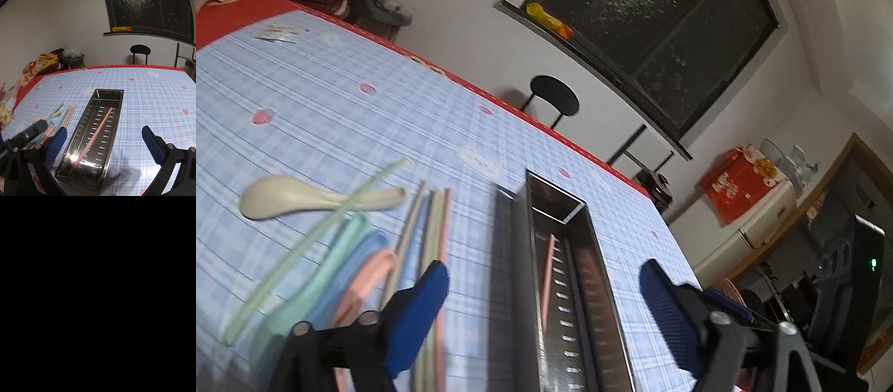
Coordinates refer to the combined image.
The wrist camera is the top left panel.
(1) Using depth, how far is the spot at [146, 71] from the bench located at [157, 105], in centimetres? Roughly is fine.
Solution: 25 cm
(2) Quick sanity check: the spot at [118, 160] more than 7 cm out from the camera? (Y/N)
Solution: Y
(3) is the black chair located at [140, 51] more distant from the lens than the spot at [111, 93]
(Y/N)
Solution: Y
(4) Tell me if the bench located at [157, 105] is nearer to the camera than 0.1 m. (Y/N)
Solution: N
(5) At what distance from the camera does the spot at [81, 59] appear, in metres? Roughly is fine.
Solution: 1.20 m
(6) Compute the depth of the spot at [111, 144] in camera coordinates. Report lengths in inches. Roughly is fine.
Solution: 7 in
